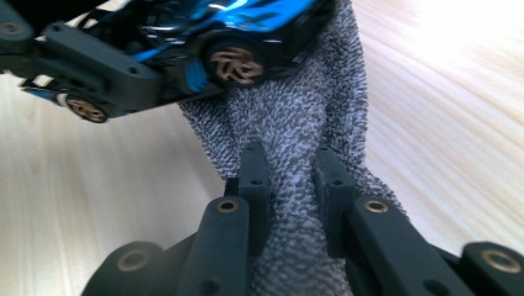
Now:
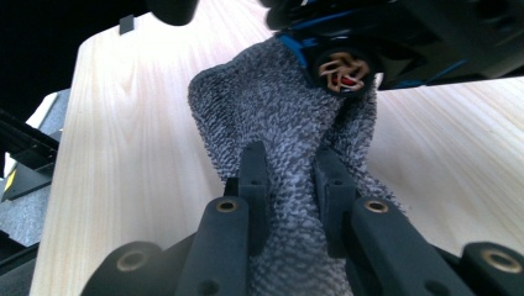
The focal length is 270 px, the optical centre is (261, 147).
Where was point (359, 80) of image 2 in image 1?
moved
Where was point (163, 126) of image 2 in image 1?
[71, 150]
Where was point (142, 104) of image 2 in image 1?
[48, 130]
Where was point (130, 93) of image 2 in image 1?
[34, 120]
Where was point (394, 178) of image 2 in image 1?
hidden
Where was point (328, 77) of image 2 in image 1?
moved
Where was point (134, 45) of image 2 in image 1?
hidden
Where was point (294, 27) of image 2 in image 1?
moved
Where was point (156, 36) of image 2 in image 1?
hidden
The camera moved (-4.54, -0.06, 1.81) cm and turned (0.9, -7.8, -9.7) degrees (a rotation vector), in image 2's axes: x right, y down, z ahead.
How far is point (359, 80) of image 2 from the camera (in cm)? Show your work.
Match in image 1: it moved, so can't triangulate
Depth ≈ 9.4 cm
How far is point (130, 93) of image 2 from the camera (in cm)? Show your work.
Match in image 1: (34, 120)
Lens distortion: small
Corrected for the turn = (34, 120) rotated by (-0.9, 7.8, 9.7) degrees = (97, 95)
Disparity in x = 97 - 130 = -33 px
Pixels from centre = 97 - 261 = -164 px
Depth = (focal length * move right - pixels from centre * move ahead) / disparity = (270 * (-4.54) - (-164) * 1.81) / (-33) = (-1225.8 - (-296.84)) / (-33) = -928.96 / (-33) = 28.2 cm
